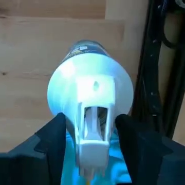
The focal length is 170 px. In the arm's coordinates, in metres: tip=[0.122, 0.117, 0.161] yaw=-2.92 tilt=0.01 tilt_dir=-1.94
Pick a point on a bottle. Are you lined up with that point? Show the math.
Bottle: at (89, 92)
Where the gripper would land: (96, 121)
Error right in the image ≈ -0.005 m
Error up in the image ≈ 0.026 m
Image right, in the arm's axes = (cos(yaw), sin(yaw)) = (cos(-2.92), sin(-2.92)) = (-0.976, -0.220)
Image up, in the arm's axes = (-sin(yaw), cos(yaw)) = (0.220, -0.976)
Move = error right · image right + error up · image up = -0.005 · (-0.976, -0.220) + 0.026 · (0.220, -0.976) = (0.011, -0.024) m
Target = tip + move = (0.122, 0.117) + (0.011, -0.024) = (0.133, 0.093) m
Length of the move = √(0.011² + (-0.024)²) = 0.026 m
Lined up (within 0.02 m)? 0.026 ≥ 0.02, so no
